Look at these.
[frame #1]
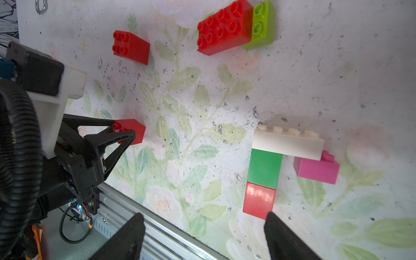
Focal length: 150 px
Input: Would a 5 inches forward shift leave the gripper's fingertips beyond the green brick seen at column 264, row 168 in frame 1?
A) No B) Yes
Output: B) Yes
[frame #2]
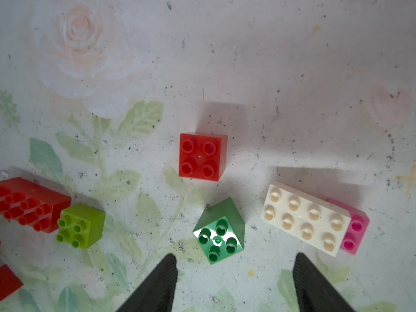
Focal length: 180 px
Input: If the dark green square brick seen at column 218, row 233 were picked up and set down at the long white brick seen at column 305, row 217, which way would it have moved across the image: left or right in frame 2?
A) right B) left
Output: A) right
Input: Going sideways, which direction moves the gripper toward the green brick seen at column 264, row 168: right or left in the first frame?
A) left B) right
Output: B) right
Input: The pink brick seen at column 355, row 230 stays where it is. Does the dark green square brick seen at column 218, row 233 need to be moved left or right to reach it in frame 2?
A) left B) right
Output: B) right
